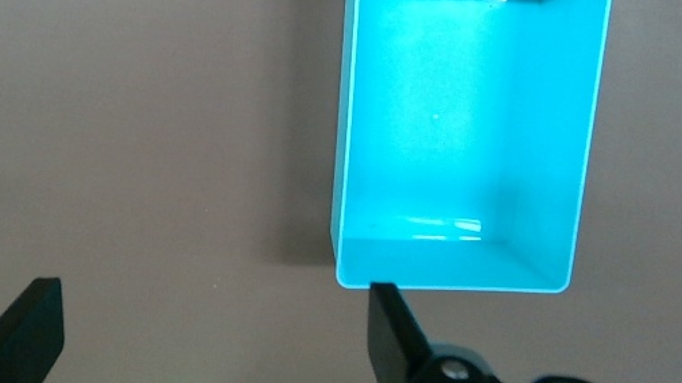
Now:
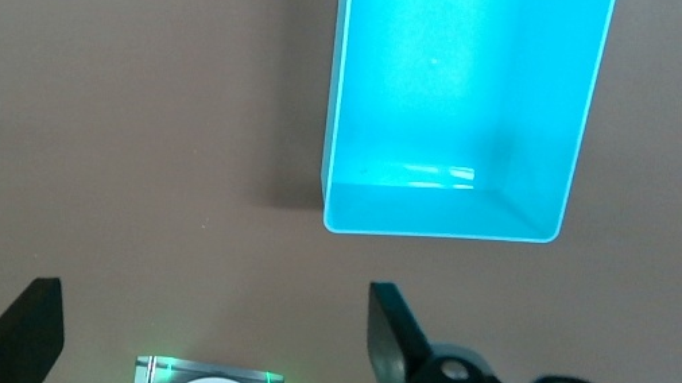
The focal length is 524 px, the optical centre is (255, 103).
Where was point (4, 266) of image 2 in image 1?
hidden
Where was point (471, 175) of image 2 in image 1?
[478, 227]
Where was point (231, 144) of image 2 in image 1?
[241, 203]
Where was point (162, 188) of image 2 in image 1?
[174, 247]
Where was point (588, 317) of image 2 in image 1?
[607, 371]
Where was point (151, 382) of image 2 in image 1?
out of view
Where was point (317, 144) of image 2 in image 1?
[326, 200]
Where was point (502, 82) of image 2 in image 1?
[502, 135]
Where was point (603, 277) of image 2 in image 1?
[618, 328]
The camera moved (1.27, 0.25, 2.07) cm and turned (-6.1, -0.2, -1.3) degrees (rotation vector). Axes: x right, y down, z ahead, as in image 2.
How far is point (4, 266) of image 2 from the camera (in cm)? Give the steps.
In image 1: hidden, so can't triangulate
Depth by eye ≈ 64.7 cm
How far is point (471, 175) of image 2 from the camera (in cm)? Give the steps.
In image 1: (478, 227)
Lens distortion: small
Corrected for the turn = (478, 227) rotated by (6.1, 0.2, 1.3) degrees = (474, 174)
Shift in x = 474 - 471 = 3 px, too small to triangulate
Depth by eye ≈ 61.6 cm
